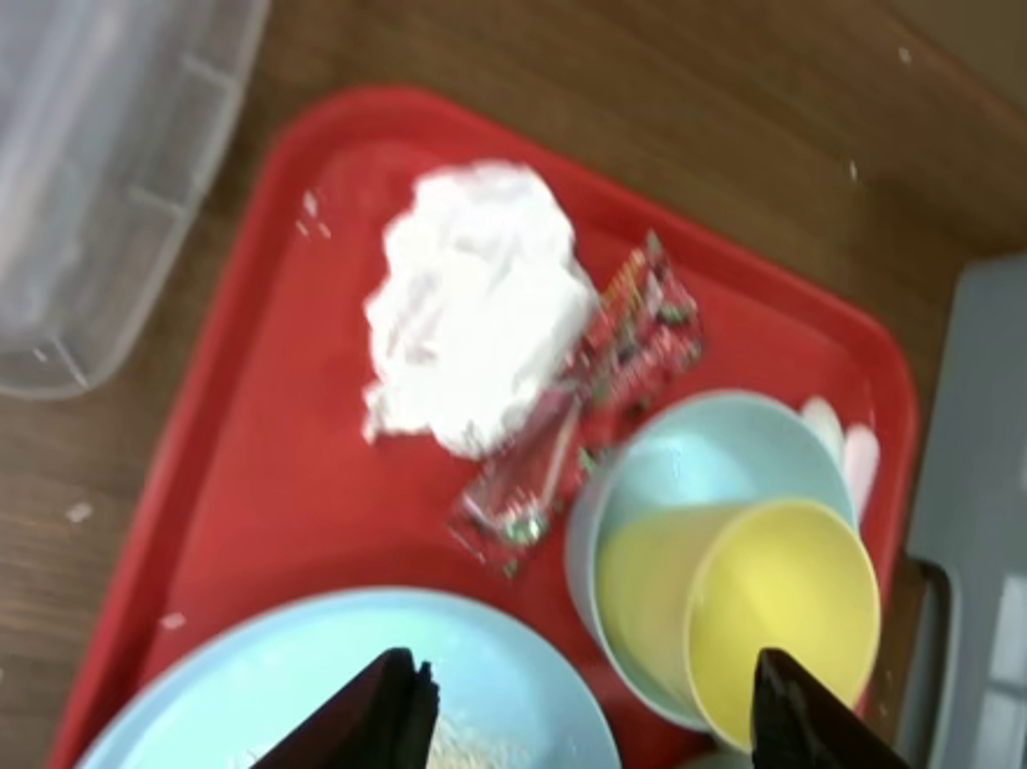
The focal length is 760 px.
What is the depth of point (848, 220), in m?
0.374
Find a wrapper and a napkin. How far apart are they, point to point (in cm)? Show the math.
Wrapper: pixel (604, 371), depth: about 28.6 cm
Napkin: pixel (466, 304), depth: about 26.1 cm
Difference across the image: about 5.2 cm
Depth difference = 28.6 - 26.1 = 2.5 cm
Total distance = sqrt(difference across the image^2 + depth difference^2) = sqrt(5.2^2 + 2.5^2) = 5.8 cm
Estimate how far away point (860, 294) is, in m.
0.375
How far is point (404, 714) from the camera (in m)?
0.084
